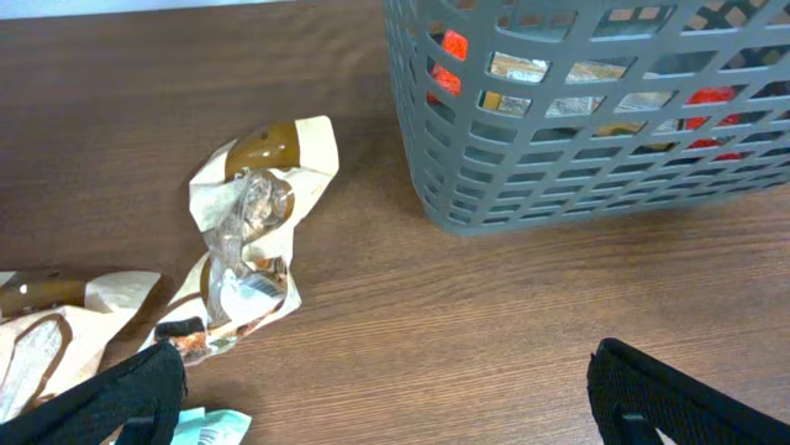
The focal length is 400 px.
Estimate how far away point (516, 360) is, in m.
0.31
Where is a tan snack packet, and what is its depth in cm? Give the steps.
Location: (262, 179)
Endpoints: (212, 355), (279, 123)
Span in the image = √((279 − 212)² + (355 − 123)²) = 241 px
Physical span ≈ 19.6 cm
Distance from the camera = focal length × physical span ÷ span in the image = 400 × 19.6 ÷ 241 = 32.5 cm
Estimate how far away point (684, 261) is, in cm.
35.9
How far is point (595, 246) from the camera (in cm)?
36.3
